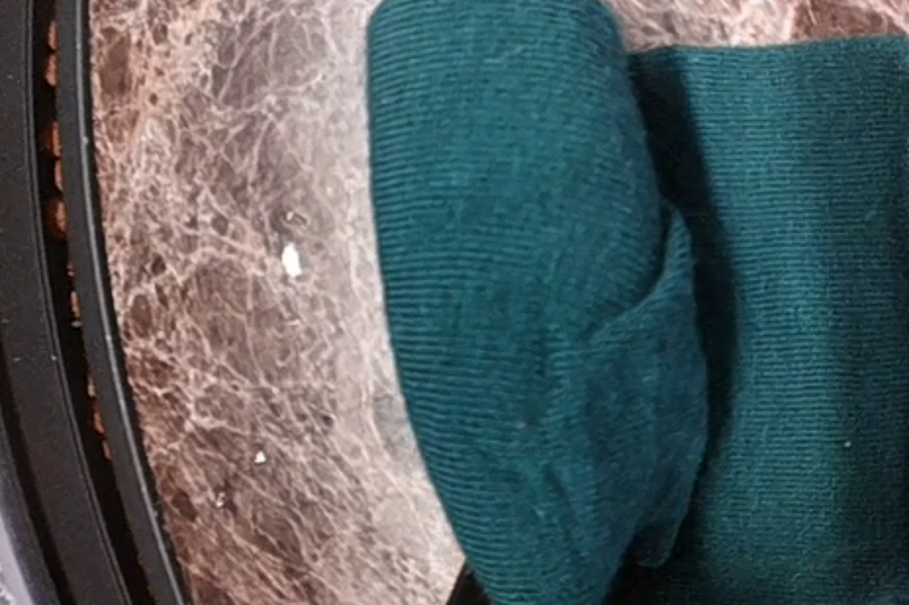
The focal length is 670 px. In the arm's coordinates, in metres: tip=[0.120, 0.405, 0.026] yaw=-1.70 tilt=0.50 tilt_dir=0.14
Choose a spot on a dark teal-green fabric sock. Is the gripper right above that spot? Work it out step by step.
Dark teal-green fabric sock: pixel (794, 378)
Going straight down, the gripper lands at: (551, 571)
Offset right in the picture ≈ 0.030 m
Offset up in the picture ≈ 0.023 m
Picture right, in the arm's axes = (cos(yaw), sin(yaw)) = (cos(-1.70), sin(-1.70)) = (-0.129, -0.992)
Picture up, in the arm's axes = (-sin(yaw), cos(yaw)) = (0.992, -0.129)
Move = offset right * picture right + offset up * picture up = 0.030 * (-0.129, -0.992) + 0.023 * (0.992, -0.129) = (0.019, -0.033) m
Target = tip + move = (0.120, 0.405) + (0.019, -0.033) = (0.139, 0.372) m
Distance to move = sqrt(0.019^2 + (-0.033)^2) = 0.038 m
Lined up (within 0.02 m)? 0.038 >= 0.02, so no
